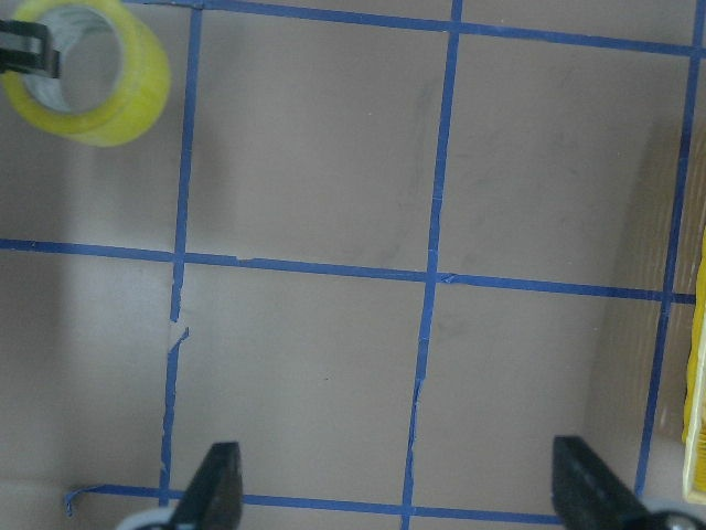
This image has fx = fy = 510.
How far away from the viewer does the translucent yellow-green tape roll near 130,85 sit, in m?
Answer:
0.399 m
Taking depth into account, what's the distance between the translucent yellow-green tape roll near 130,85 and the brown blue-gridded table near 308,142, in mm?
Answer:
158 mm
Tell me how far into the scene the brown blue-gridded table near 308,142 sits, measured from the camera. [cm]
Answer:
48.3 cm
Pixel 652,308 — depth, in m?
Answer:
0.505 m
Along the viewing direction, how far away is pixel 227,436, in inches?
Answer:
19.9 in
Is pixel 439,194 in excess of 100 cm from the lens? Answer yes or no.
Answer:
no
